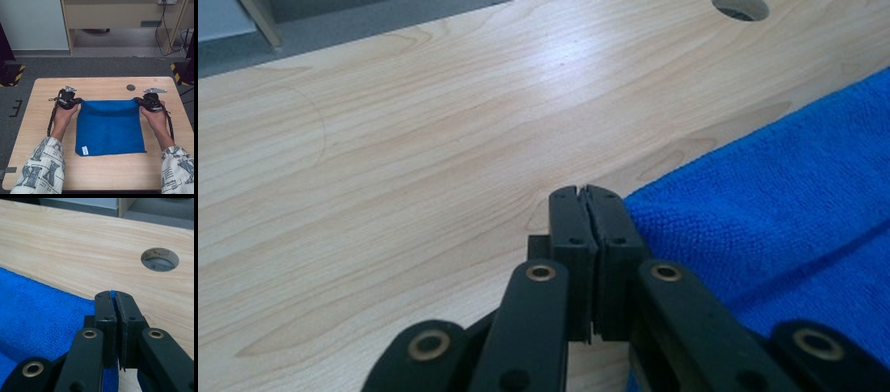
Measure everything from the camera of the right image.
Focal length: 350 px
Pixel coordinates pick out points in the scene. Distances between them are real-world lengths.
Measure point (302, 332) to point (474, 16), straight line. Reply in plain English.
The estimated distance from point (474, 16) to point (302, 332) is 23.5 centimeters.
From this vantage point, how far off is point (657, 49)? Reply in plain English.
Point (657, 49) lies at roughly 26.1 centimeters from the camera.
If you stretched a string from point (368, 203) straight to point (743, 61), how long would it be? Reply in plain English.
The 3D distance between point (368, 203) and point (743, 61) comes to 27.1 centimeters.
Which is at a greater distance from the camera, point (743, 61) or point (305, 190)? Reply in plain English.
Ranking point (743, 61) and point (305, 190) by depth, the farther comes out as point (743, 61).
Farther one, point (404, 170) or point (474, 16)? Reply in plain English.
Of point (404, 170) and point (474, 16), the more remote from the camera is point (474, 16).
What's the distance from my viewpoint to point (302, 332)? Reply in plain English.
The distance between the lens and point (302, 332) is 14.4 centimeters.
